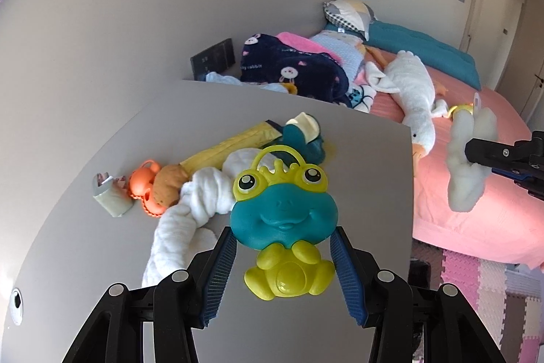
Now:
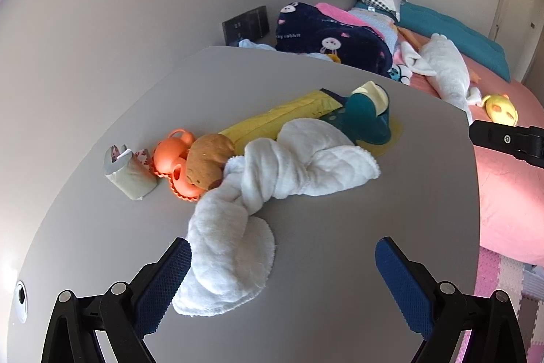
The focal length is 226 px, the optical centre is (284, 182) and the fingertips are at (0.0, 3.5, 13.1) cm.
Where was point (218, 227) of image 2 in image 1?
[173, 233]
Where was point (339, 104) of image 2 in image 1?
[279, 134]
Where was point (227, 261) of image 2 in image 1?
[178, 257]
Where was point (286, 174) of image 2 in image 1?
[224, 194]
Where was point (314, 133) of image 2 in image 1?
[251, 161]
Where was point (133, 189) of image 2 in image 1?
[114, 208]
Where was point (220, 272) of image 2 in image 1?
[174, 265]
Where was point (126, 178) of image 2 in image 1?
[109, 199]
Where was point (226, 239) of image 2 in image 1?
[178, 242]
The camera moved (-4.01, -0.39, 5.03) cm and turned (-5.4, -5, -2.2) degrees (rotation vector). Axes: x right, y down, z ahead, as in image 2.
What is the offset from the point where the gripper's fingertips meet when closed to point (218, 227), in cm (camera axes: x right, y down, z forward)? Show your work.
In image 1: (173, 233)
Lens distortion: too large to triangulate
Depth ≈ 13.0 cm
Right of the camera ≈ -4.0 cm
Down from the camera ≈ 2.7 cm
Offset = (right, down, depth) - fingertips = (-4.0, 2.7, 13.0) - (0.0, 3.5, 13.1) = (-4.0, -0.8, -0.1) cm
Would closing now pinch that exact spot? maybe
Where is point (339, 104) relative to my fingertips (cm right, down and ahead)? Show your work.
In image 1: (279, 134)
Lens distortion: too large to triangulate
Depth ≈ 23.9 cm
Right of the camera ≈ 6.2 cm
Down from the camera ≈ -8.7 cm
Offset = (right, down, depth) - fingertips = (6.2, -8.7, 23.9) - (0.0, 3.5, 13.1) = (6.2, -12.2, 10.8) cm
Would closing now pinch that exact spot? no
